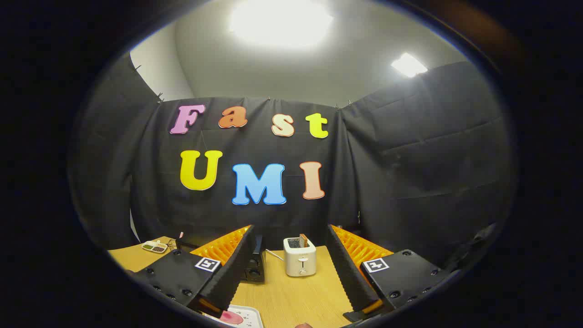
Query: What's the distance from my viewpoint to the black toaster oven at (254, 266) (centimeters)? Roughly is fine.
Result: 37 cm.
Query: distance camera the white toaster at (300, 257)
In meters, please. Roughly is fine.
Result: 0.46 m.
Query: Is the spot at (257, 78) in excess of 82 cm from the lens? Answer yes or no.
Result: Yes.
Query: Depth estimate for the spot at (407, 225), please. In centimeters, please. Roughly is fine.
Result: 58 cm.
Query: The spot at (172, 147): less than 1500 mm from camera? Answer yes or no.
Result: Yes.
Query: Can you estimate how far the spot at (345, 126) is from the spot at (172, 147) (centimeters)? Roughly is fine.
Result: 144 cm.
